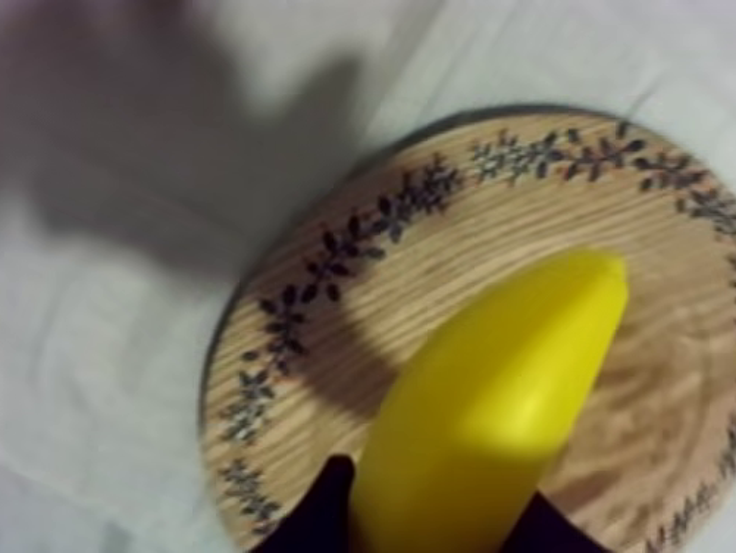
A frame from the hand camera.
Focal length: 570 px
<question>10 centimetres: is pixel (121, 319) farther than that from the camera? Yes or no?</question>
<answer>Yes</answer>
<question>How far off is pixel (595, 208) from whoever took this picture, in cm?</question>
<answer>25.3 centimetres</answer>
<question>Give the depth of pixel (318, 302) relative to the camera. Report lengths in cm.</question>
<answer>25.4 centimetres</answer>
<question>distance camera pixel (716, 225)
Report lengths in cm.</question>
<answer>25.8 centimetres</answer>
